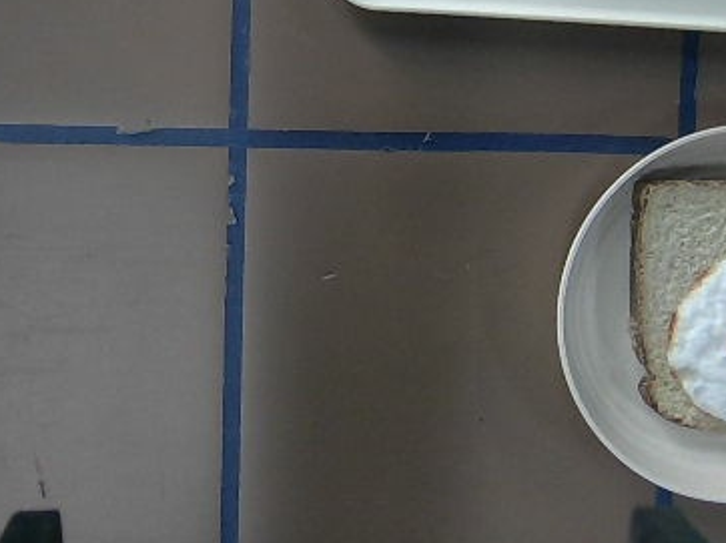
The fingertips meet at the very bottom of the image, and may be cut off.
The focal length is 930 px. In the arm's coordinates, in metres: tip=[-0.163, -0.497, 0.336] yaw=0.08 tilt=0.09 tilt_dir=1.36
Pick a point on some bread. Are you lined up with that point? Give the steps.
Bread: pixel (690, 225)
Spot straight below the gripper: (279, 287)
Offset right in the picture ~ 0.212 m
Offset up in the picture ~ 0.029 m
Picture right, in the arm's axes = (cos(yaw), sin(yaw)) = (cos(0.08), sin(0.08)) = (0.997, 0.080)
Picture up, in the arm's axes = (-sin(yaw), cos(yaw)) = (-0.080, 0.997)
Move = offset right * picture right + offset up * picture up = 0.212 * (0.997, 0.080) + 0.029 * (-0.080, 0.997) = (0.209, 0.046) m
Target = tip + move = (-0.163, -0.497) + (0.209, 0.046) = (0.046, -0.451) m
Length of the move = sqrt(0.209**2 + 0.046**2) = 0.214 m
Lined up (within 0.02 m)? 0.214 >= 0.02, so no
